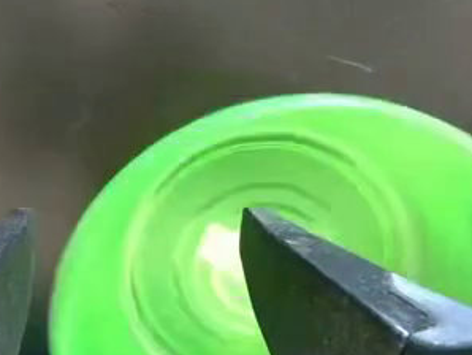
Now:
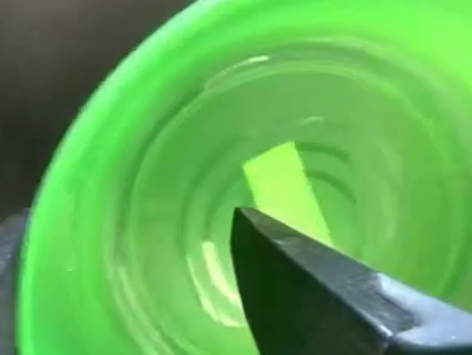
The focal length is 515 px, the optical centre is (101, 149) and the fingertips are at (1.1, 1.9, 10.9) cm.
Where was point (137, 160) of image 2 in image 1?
[168, 180]
